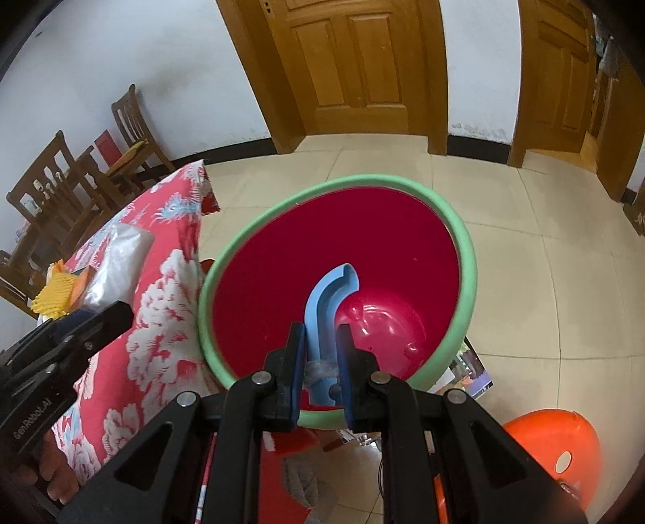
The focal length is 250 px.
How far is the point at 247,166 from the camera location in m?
1.451

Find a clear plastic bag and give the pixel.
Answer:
(117, 262)

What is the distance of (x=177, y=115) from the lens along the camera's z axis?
1292 mm

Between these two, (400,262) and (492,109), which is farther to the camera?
(492,109)

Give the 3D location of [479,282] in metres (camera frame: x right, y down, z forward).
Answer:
(0.517, 0.051, 0.687)

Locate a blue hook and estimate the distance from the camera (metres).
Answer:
[327, 306], 0.127 metres

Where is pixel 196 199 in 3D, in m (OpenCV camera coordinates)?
(-0.182, -0.099, 0.323)

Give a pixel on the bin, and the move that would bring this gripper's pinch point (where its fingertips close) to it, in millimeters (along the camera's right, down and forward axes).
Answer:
[464,250], offset (102, -48, 28)

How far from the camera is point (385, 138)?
1.266 m

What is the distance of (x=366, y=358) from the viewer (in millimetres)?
93

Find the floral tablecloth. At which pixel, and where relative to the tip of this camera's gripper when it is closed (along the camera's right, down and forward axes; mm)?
(165, 323), offset (-137, 13, 55)

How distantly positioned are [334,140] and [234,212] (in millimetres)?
741

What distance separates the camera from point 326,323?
0.121 metres

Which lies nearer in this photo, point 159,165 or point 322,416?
point 322,416

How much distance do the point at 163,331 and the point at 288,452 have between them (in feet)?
0.570

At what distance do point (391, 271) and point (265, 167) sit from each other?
50.51 inches

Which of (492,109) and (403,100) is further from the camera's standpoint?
(403,100)

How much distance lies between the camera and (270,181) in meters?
1.273

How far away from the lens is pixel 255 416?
6.2 cm

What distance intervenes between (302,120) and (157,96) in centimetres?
110.3

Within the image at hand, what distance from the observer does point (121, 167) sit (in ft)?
4.051
